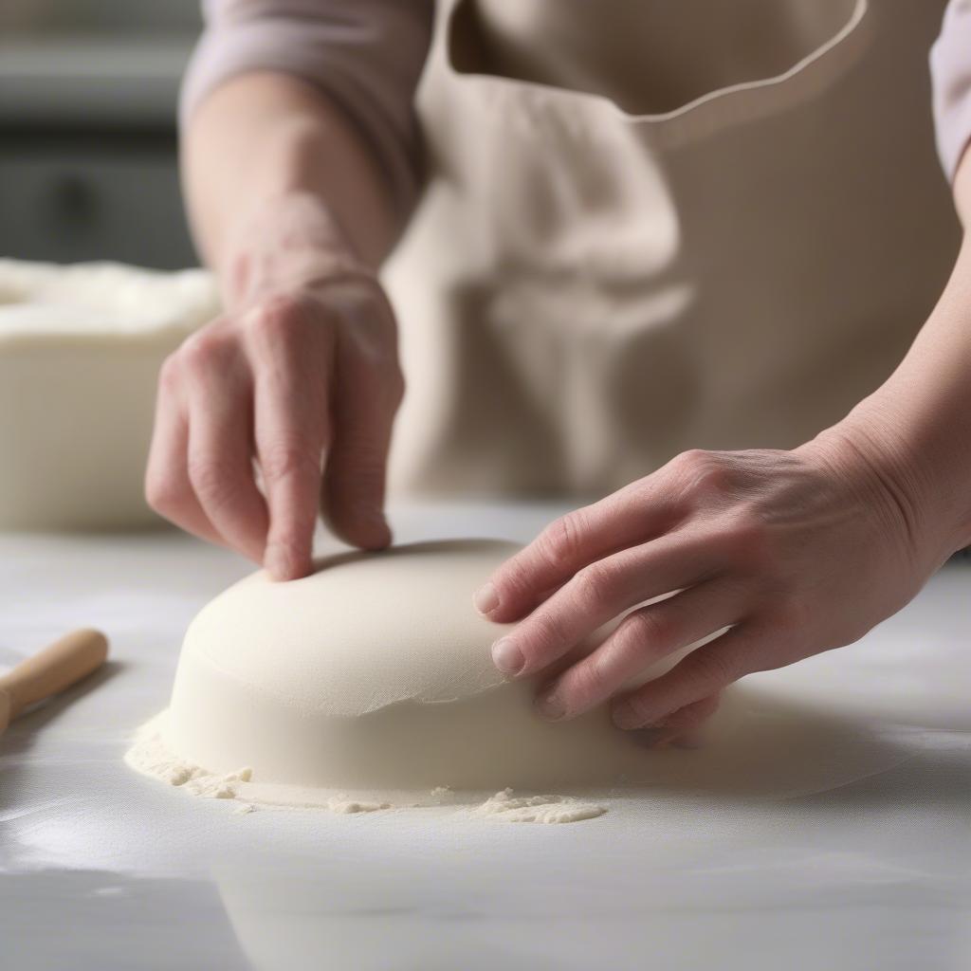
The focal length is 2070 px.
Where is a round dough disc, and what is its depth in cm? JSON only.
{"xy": [376, 684], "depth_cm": 75.7}
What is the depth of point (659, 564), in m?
0.738
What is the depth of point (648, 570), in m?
0.738
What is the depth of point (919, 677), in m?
0.886
